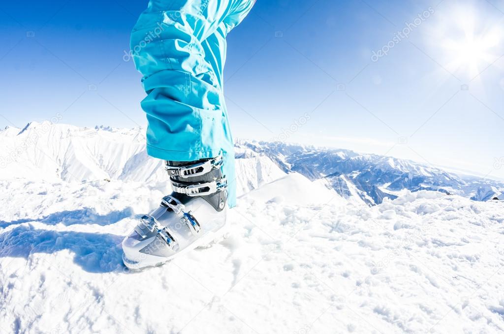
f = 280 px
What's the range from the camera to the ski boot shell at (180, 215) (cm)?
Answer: 64.8 cm
